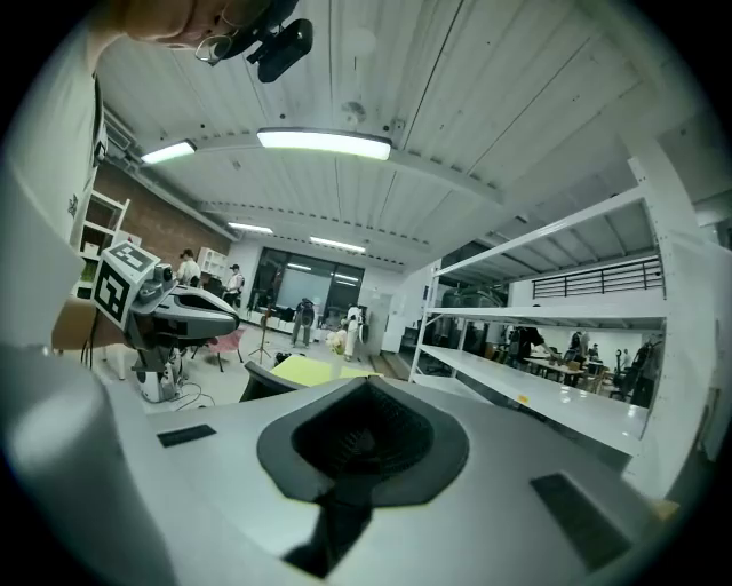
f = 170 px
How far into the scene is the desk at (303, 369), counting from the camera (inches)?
Roughly 46.2 in.
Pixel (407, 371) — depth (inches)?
Looks like 139.0 in.
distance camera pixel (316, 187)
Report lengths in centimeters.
About 236.8 cm from the camera.
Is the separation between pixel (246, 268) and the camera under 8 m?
yes
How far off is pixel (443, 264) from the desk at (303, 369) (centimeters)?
About 582.3 cm, straight-line.
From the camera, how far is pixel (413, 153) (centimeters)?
Looks like 147.7 cm.
